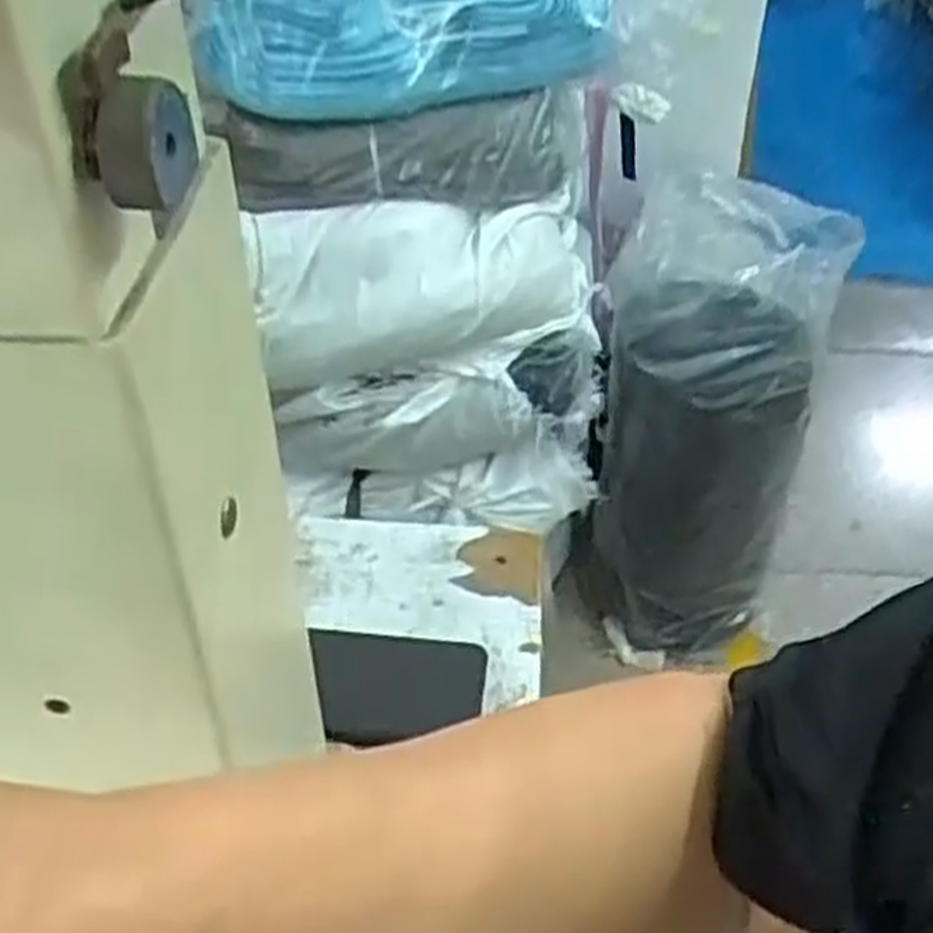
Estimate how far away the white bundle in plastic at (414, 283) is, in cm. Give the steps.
Opposite edges: (255, 309), (587, 263)
Physical span ≈ 38.7 cm
Apparent span = sqrt((587 - 255)^2 + (309 - 263)^2) = 335 px
Focal length ≈ 1100 px
Depth = focal length * physical span / apparent span = 1100 * 38.7 / 335 = 127.1 cm
